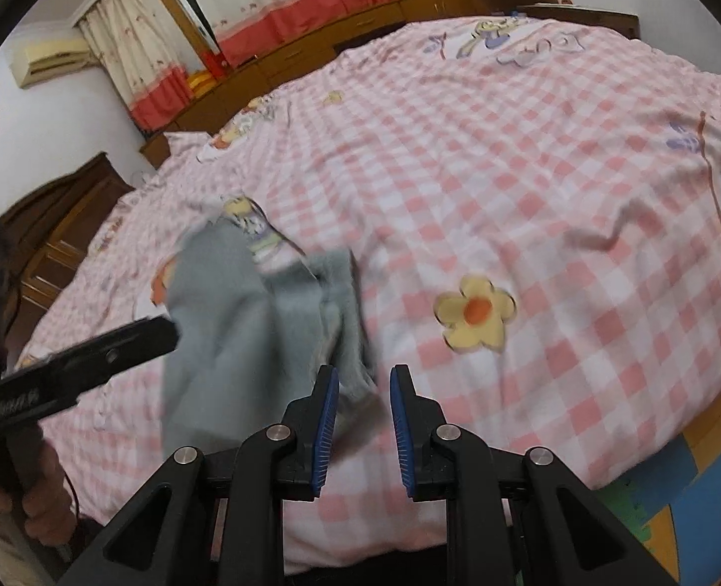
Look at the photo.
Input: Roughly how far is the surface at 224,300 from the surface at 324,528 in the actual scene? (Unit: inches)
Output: 6.7
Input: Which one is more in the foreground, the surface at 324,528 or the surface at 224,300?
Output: surface at 324,528
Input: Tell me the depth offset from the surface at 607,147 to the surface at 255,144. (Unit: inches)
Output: 15.0
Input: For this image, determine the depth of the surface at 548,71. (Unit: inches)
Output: 10.0
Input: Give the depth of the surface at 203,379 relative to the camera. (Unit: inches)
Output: 7.6
